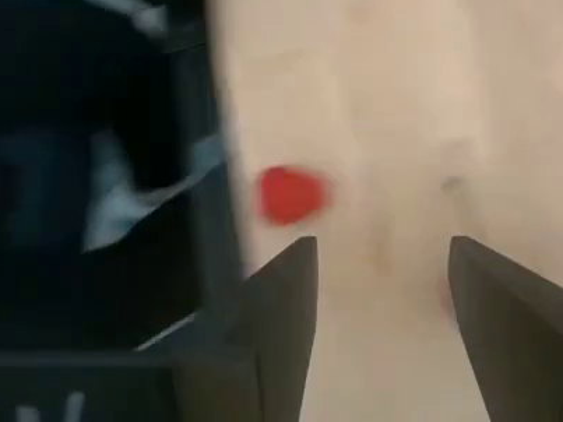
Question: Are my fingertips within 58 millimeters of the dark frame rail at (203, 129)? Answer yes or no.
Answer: No.

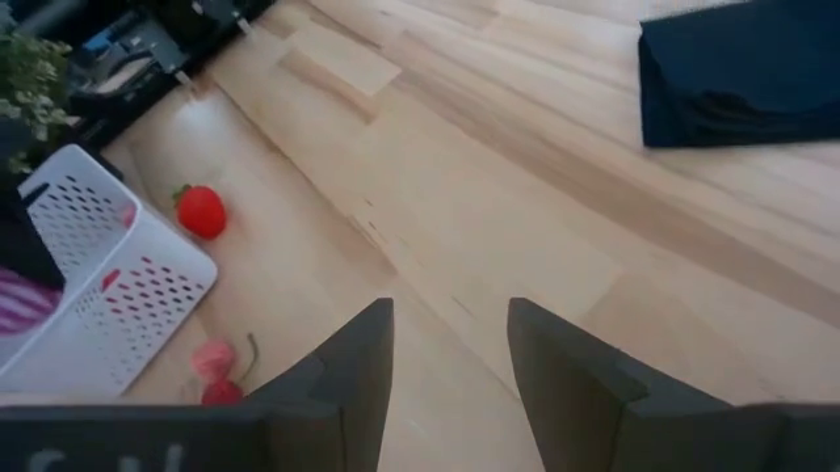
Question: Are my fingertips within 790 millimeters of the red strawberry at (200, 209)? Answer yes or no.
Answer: Yes.

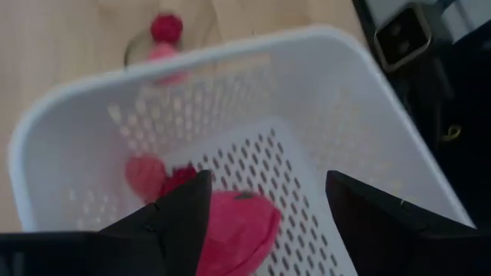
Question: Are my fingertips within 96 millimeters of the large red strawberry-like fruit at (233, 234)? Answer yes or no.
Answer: Yes.

